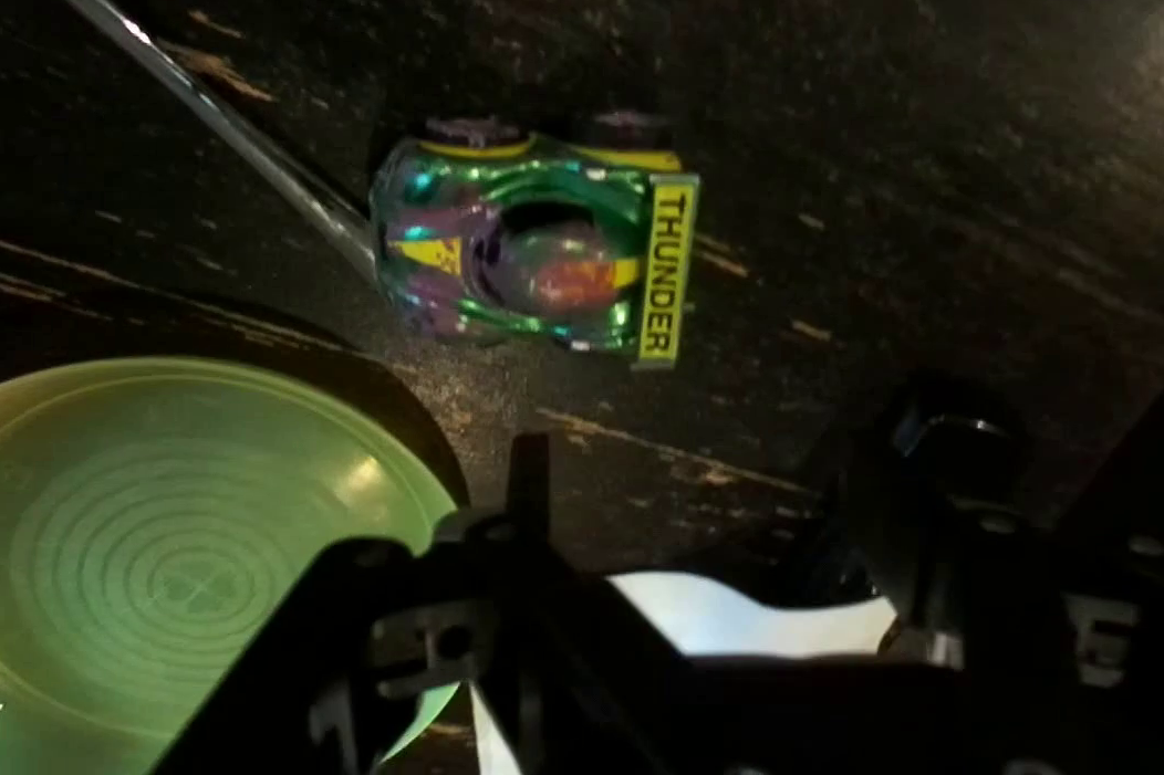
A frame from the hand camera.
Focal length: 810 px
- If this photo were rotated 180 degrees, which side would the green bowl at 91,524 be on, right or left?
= right
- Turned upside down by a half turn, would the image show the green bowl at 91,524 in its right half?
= yes
